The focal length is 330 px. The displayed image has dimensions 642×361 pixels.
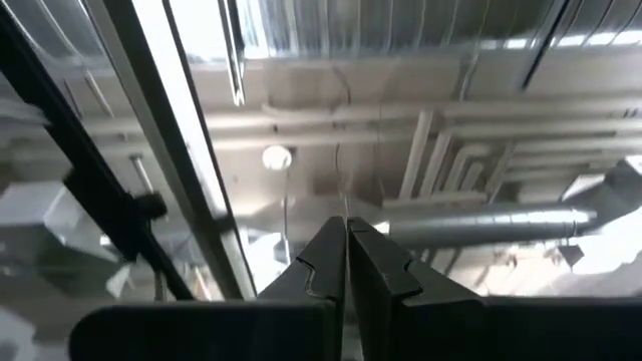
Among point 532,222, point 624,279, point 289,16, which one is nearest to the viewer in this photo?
point 289,16

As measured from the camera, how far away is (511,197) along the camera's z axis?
6.506ft

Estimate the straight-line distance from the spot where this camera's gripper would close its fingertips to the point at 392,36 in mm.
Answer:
1296

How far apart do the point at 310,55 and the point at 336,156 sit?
54.5 cm

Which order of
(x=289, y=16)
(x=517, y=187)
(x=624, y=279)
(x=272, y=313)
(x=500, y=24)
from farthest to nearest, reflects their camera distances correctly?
(x=624, y=279) → (x=517, y=187) → (x=500, y=24) → (x=289, y=16) → (x=272, y=313)

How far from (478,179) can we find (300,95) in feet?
3.820

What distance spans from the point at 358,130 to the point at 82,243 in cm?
151.4

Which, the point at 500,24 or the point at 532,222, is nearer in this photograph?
the point at 500,24

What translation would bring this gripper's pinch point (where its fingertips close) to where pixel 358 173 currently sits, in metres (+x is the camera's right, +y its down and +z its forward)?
(0.203, -0.048, 1.640)

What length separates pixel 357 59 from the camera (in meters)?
1.308

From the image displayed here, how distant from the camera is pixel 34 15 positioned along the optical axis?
1.144 meters

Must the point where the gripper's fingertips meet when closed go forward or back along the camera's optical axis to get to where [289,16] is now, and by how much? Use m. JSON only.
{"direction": "forward", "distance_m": 1.043}

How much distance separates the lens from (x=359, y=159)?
1.688m

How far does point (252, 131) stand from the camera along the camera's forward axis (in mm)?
1513

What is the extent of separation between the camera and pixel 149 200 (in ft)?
1.765

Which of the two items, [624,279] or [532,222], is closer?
[532,222]

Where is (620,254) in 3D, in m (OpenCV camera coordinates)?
(1.897, 0.470, 2.028)

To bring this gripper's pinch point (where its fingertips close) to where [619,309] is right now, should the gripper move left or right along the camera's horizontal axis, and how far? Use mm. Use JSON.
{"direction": "right", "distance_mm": 22}

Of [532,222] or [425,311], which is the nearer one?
[425,311]

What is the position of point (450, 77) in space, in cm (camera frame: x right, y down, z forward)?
(57.7, -44.4, 141.6)

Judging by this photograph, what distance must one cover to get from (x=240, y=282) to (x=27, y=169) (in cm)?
115.6

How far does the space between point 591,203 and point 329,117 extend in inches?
61.23

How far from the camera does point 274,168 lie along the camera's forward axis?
1.666 metres

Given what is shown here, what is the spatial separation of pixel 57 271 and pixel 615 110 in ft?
9.810

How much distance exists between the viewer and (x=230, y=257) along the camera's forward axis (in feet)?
4.333

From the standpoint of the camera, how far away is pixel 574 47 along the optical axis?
1.377 metres

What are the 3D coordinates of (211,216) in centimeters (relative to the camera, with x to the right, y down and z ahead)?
(-36.8, 12.6, 111.7)
